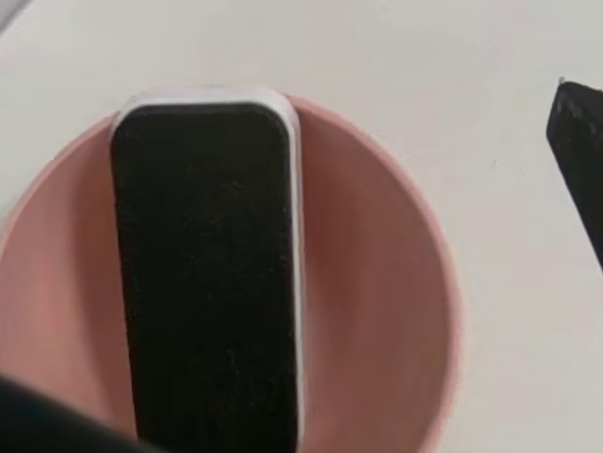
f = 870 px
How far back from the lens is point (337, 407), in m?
about 0.316 metres

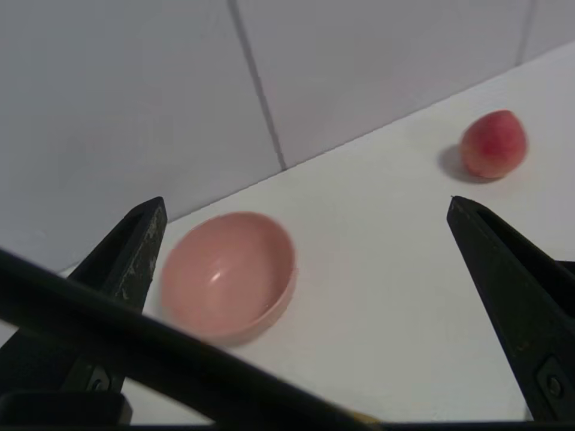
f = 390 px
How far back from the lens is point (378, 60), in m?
about 0.515 metres

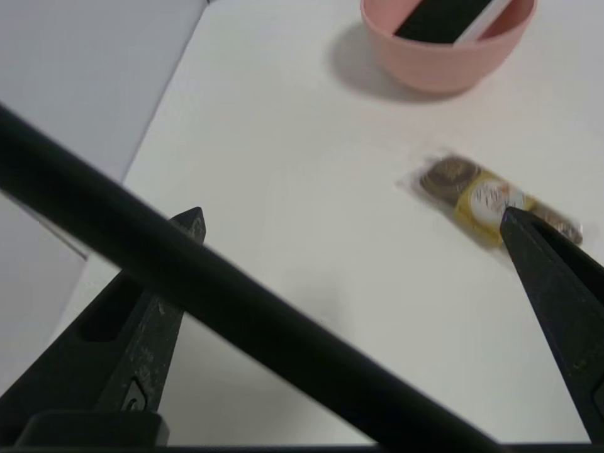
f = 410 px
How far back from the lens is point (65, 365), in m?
about 0.070 metres

